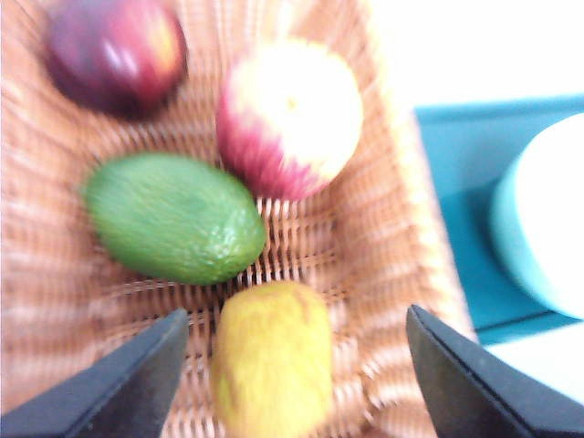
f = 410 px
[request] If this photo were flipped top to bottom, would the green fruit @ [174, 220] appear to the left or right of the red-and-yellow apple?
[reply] left
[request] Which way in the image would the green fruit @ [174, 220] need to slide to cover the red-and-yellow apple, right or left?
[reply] right
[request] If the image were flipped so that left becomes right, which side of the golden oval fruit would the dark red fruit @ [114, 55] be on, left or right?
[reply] right
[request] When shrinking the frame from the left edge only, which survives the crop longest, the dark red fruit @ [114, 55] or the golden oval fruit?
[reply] the golden oval fruit
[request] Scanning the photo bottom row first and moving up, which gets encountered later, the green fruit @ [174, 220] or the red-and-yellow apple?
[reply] the red-and-yellow apple
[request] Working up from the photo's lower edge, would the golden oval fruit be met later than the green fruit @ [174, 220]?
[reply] no
